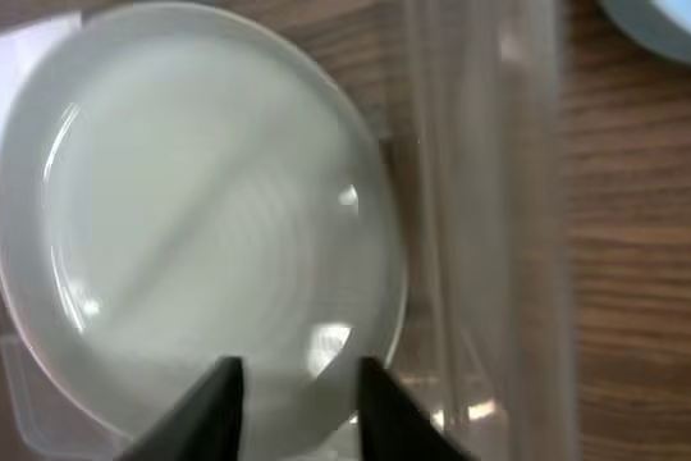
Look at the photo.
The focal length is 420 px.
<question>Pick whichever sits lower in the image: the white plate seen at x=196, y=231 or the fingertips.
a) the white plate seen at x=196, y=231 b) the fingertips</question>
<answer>b</answer>
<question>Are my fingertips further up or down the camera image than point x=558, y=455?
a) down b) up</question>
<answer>b</answer>
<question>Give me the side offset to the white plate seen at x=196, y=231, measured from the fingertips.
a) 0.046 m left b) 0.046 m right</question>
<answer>a</answer>
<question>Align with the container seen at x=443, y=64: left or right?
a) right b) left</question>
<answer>a</answer>
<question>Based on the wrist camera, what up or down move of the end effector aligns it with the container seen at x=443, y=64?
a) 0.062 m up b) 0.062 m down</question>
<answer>a</answer>
